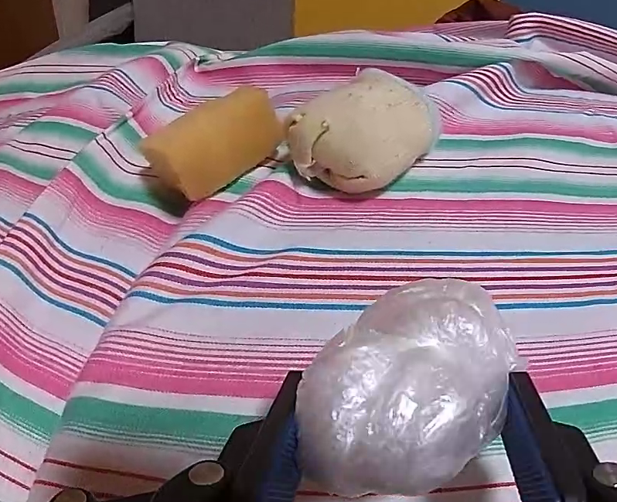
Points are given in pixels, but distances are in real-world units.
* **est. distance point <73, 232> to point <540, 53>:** 0.329 m.
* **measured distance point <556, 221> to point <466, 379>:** 0.147 m.
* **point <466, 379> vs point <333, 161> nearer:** Point <466, 379>.
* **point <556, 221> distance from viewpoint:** 0.204 m.
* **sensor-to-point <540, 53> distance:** 0.299 m.
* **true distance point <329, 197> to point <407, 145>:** 0.044 m.
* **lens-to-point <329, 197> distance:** 0.227 m.
